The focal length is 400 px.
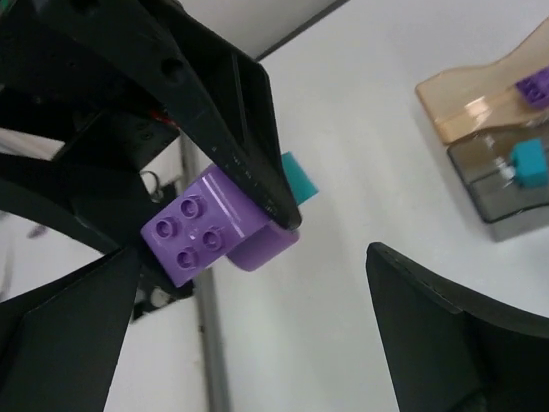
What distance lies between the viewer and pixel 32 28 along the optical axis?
0.414 feet

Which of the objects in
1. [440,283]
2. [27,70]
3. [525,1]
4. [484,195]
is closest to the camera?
[440,283]

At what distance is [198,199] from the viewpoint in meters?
0.166

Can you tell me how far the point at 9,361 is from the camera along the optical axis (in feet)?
0.241

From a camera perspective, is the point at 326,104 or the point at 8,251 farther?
the point at 8,251

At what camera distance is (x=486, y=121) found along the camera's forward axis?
1.334 feet

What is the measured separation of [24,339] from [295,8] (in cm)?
70.8

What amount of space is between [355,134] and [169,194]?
1.026ft

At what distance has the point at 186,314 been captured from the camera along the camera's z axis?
52.5 centimetres

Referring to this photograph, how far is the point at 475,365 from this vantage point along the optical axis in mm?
73

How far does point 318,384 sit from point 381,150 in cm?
26.5

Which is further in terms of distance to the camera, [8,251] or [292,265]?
[8,251]

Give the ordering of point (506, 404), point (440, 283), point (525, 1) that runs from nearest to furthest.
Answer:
point (506, 404), point (440, 283), point (525, 1)

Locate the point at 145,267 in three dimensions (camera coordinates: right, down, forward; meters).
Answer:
(-0.060, 0.029, 0.183)

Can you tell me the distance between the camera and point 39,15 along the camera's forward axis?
0.365ft

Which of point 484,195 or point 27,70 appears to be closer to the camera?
point 27,70

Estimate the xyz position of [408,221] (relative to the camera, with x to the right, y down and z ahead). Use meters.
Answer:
(0.139, 0.016, 0.413)

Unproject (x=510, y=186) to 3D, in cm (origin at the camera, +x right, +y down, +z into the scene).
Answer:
(22.0, -1.8, 37.1)

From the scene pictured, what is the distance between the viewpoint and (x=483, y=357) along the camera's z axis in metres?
0.071

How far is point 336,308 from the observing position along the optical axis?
41.9 cm

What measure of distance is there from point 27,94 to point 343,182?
36.1cm

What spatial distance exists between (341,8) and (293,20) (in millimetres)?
132

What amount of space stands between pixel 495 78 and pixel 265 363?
0.383 metres
